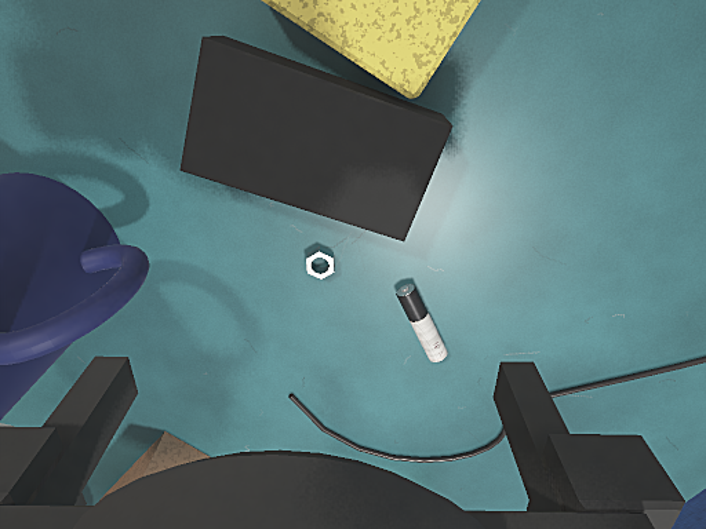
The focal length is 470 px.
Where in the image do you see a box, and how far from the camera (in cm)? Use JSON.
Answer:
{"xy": [309, 138], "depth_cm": 17.4}

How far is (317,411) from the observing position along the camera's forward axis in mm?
274

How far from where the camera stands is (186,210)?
21.9 cm

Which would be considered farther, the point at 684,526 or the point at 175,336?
the point at 684,526

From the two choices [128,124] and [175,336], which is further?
[175,336]

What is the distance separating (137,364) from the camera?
0.856ft

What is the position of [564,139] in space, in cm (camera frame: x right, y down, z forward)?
(9.0, -5.3, 20.0)

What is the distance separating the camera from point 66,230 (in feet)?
0.644

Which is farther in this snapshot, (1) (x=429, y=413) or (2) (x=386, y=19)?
(1) (x=429, y=413)

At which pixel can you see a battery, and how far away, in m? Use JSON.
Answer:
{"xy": [421, 323], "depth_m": 0.232}

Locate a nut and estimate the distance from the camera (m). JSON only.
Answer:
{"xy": [320, 270], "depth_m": 0.228}

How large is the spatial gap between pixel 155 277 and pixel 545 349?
0.206m

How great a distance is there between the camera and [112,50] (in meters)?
0.189

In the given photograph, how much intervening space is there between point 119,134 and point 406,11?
5.17 inches

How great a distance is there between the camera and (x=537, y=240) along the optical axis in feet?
0.727

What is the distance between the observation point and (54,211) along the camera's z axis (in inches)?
7.77

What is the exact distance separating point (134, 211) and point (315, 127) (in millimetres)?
104

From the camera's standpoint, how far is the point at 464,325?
9.62 inches

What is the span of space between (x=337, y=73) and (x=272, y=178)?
0.052 meters

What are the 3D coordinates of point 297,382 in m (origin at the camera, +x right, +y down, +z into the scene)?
(-0.031, 0.066, 0.264)
